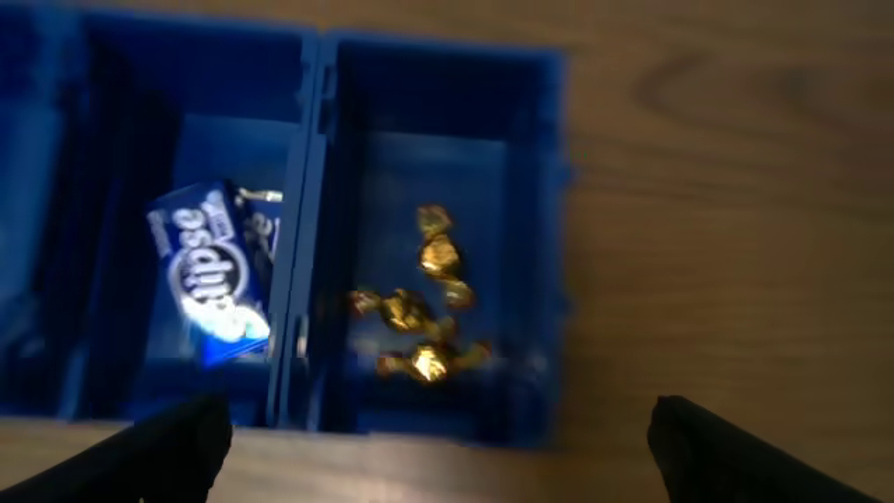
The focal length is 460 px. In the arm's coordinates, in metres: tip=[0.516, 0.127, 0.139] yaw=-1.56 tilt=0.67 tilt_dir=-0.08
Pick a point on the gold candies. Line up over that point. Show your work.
Gold candies: at (418, 315)
Where the gripper would land: (427, 360)
Offset right in the image ≈ -0.006 m
Offset up in the image ≈ 0.023 m
Image right, in the arm's axes = (cos(yaw), sin(yaw)) = (cos(-1.56), sin(-1.56)) = (0.011, -1.000)
Image up, in the arm's axes = (-sin(yaw), cos(yaw)) = (1.000, 0.011)
Move = offset right * image right + offset up * image up = -0.006 * (0.011, -1.000) + 0.023 * (1.000, 0.011) = (0.023, 0.006) m
Target = tip + move = (0.516, 0.127) + (0.023, 0.006) = (0.539, 0.133) m
Length of the move = sqrt(0.023^2 + 0.006^2) = 0.024 m
Lined up before moving (within 0.02 m)? 0.024 >= 0.02, so no
